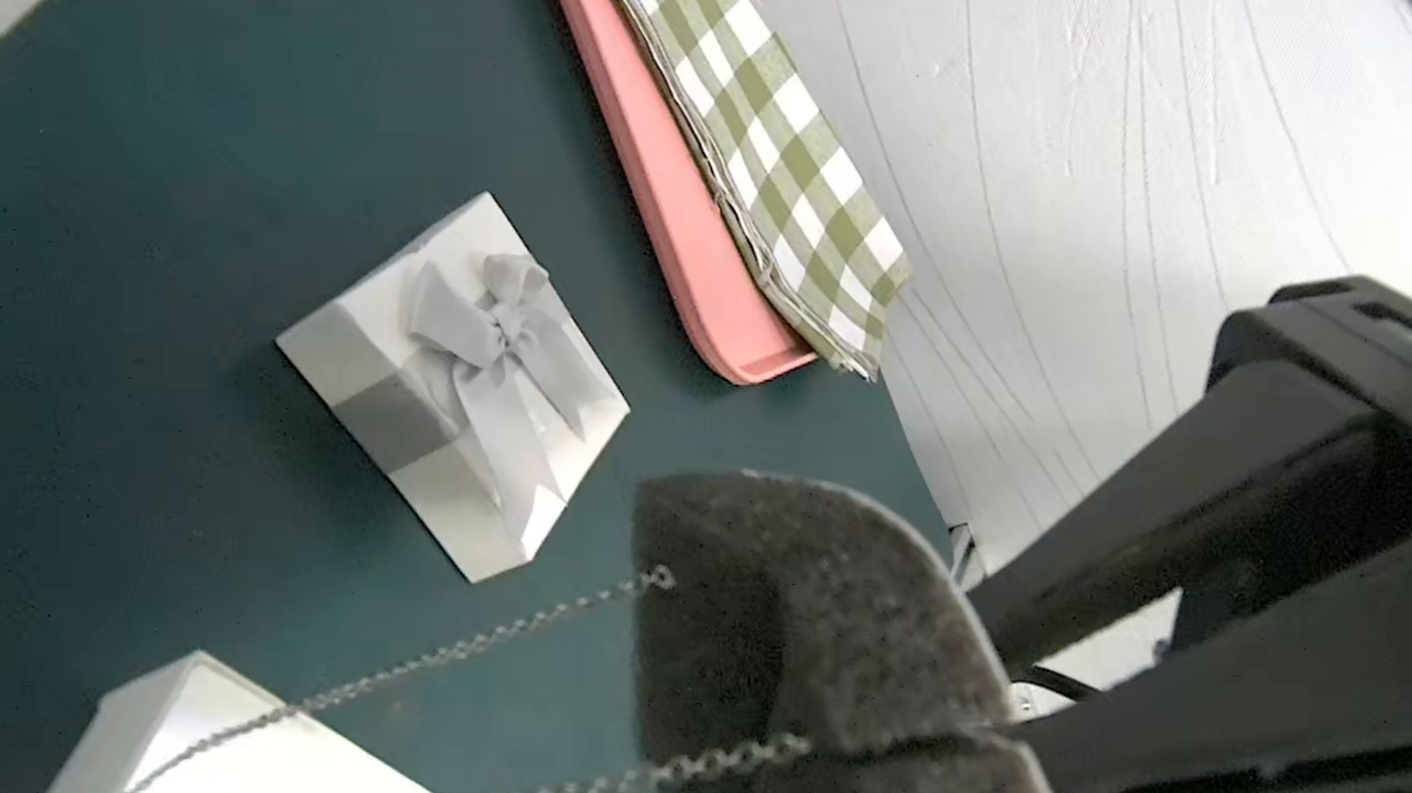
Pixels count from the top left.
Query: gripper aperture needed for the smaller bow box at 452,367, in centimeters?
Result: I'd put it at 6.9 centimeters.
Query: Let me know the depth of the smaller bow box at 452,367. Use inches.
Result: I'd estimate 8.7 inches.
